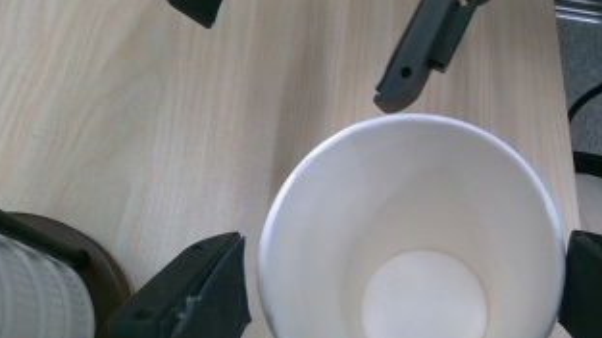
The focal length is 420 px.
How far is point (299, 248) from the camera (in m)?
0.10
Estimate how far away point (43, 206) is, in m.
0.19
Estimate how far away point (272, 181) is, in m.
0.21
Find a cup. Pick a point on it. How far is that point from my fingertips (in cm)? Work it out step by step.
Where the fingertips would meet: pixel (399, 256), depth ≈ 11.4 cm
Cup: pixel (412, 248), depth ≈ 12.3 cm
Forward = object depth − fingertip depth = 12.3 − 11.4 = 0.9 cm
Right of the fingertips ≈ 0.5 cm
Down from the fingertips ≈ -0.2 cm
Straight-line distance = √(forward² + right² + down²) = √(0.9² + 0.5² + (-0.2)²) = 1.0 cm
